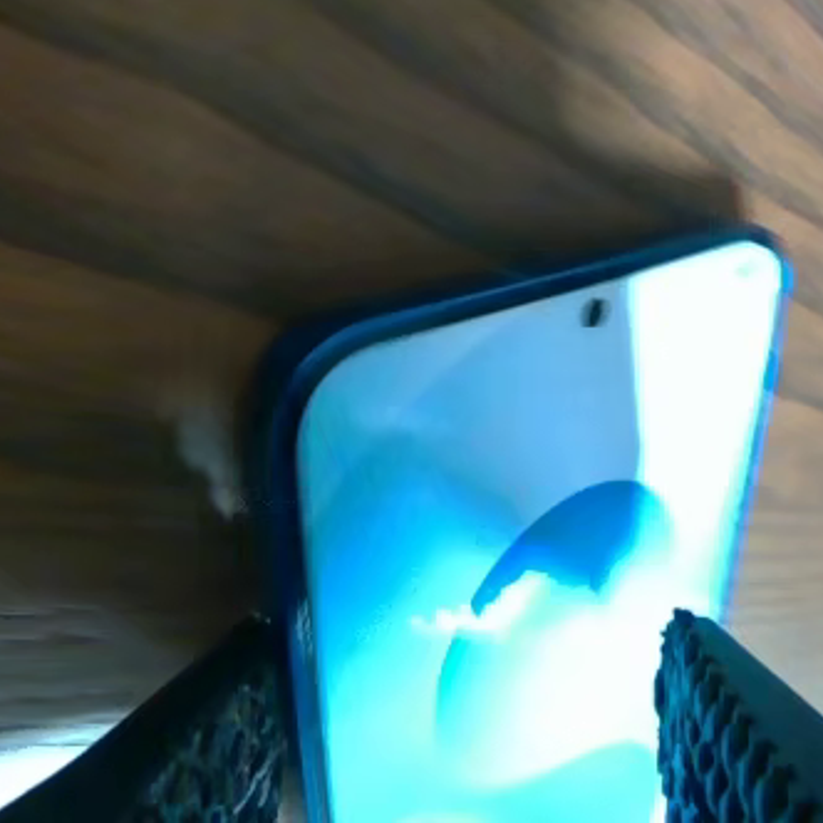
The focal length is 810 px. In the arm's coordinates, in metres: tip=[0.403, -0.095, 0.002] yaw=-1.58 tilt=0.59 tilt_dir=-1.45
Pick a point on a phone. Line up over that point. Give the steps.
Phone: at (511, 427)
Going straight down, the gripper lands at: (461, 655)
Offset right in the picture ≈ 0.006 m
Offset up in the picture ≈ 0.028 m
Picture right, in the arm's axes = (cos(yaw), sin(yaw)) = (cos(-1.58), sin(-1.58)) = (-0.009, -1.000)
Picture up, in the arm's axes = (-sin(yaw), cos(yaw)) = (1.000, -0.009)
Move = offset right · picture right + offset up · picture up = 0.006 · (-0.009, -1.000) + 0.028 · (1.000, -0.009) = (0.028, -0.006) m
Goal = tip + move = (0.403, -0.095) + (0.028, -0.006) = (0.431, -0.101) m
Length of the move = √(0.028² + (-0.006)²) = 0.029 m
Lined up already (within 0.02 m)? 0.029 ≥ 0.02, so no
